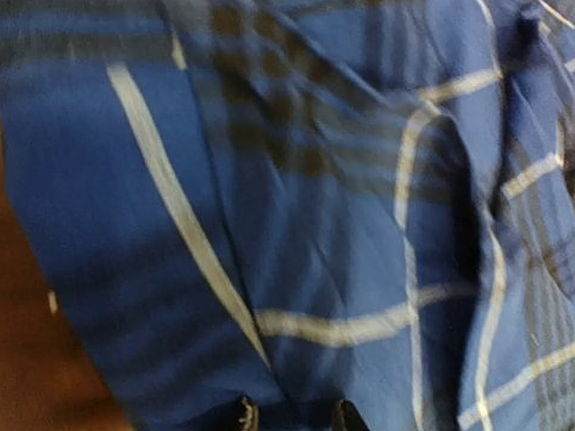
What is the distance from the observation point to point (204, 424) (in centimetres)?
9.4

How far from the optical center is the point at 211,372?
0.318 feet

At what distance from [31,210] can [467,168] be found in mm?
133

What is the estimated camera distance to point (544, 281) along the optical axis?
0.145 meters

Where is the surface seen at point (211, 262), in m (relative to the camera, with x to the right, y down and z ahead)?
(-0.020, 0.012, 0.102)

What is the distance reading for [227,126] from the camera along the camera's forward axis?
10.5 centimetres

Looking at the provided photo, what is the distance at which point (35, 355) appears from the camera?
9.1cm

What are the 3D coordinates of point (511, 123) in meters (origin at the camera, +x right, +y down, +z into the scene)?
(0.090, -0.037, 0.142)

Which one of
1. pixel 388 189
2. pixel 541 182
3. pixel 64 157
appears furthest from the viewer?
pixel 541 182

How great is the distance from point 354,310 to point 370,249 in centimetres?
1.8

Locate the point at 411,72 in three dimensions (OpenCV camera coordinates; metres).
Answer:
(0.041, -0.048, 0.123)

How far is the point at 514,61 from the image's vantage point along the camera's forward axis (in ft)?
0.484

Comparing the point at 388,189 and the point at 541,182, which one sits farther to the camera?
the point at 541,182

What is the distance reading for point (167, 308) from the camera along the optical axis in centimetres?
9.7

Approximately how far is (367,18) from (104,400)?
5.68 inches

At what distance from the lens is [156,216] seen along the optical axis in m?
0.098

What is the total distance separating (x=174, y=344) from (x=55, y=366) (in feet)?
0.120

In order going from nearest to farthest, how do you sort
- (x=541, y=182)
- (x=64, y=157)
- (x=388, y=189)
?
(x=64, y=157) → (x=388, y=189) → (x=541, y=182)

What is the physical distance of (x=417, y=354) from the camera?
4.52 inches

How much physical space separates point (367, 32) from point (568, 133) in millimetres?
117

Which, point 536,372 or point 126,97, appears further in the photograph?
point 536,372

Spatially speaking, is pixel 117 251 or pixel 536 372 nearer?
pixel 117 251

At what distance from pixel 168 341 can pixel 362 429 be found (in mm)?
52
